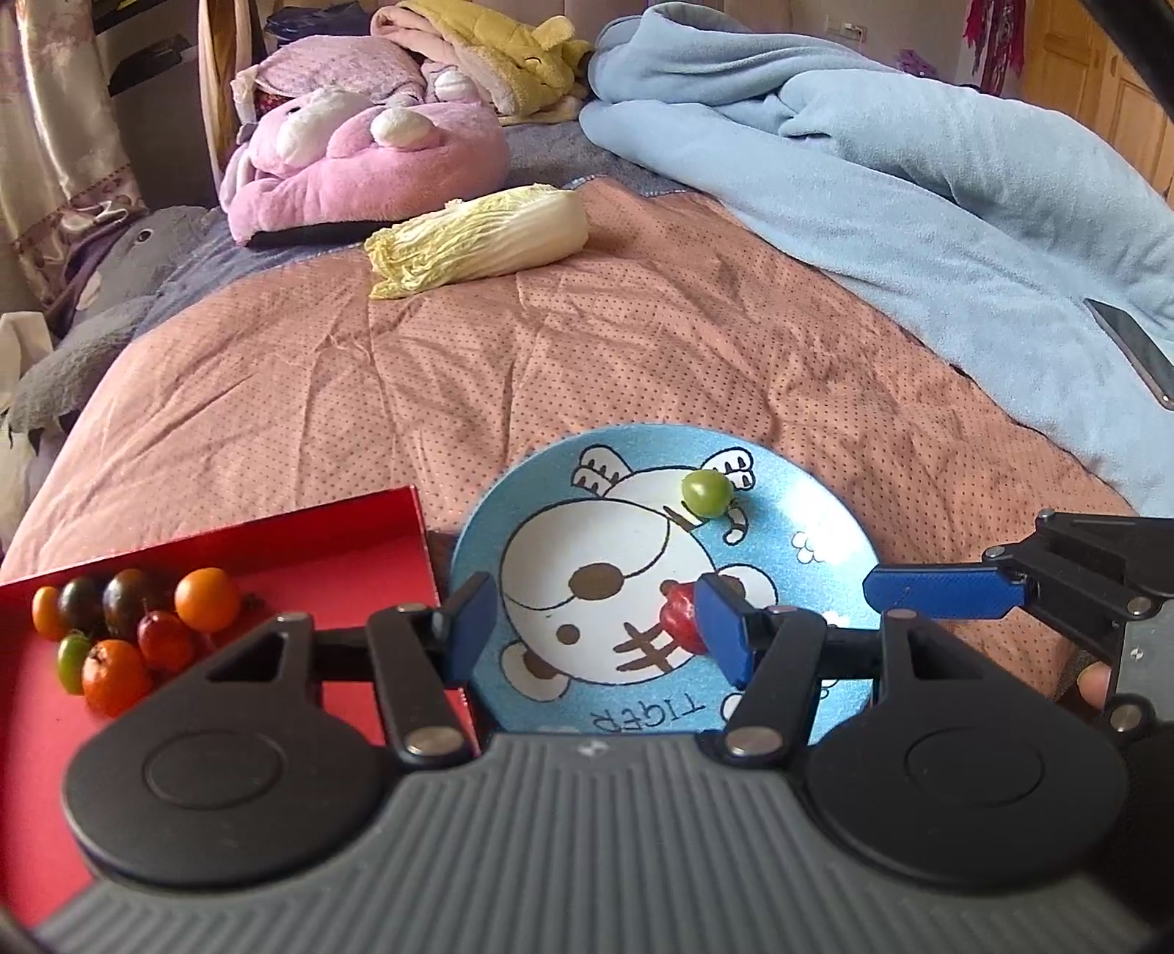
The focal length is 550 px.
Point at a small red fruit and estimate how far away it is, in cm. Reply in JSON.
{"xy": [679, 613], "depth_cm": 22.3}
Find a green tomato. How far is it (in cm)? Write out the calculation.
Position in the image: (706, 496)
Endpoints: (682, 494), (734, 494)
Apparent size = 734 - 682 = 52 px
True size ≈ 2.8 cm
Depth = focal length * true size / apparent size = 550 * 2.8 / 52 = 29.6 cm
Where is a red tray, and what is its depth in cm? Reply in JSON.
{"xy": [221, 533], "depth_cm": 23.4}
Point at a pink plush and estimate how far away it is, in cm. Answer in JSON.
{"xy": [367, 162], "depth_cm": 48.7}
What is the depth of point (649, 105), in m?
0.658
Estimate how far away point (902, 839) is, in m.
0.038
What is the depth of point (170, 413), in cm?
33.3
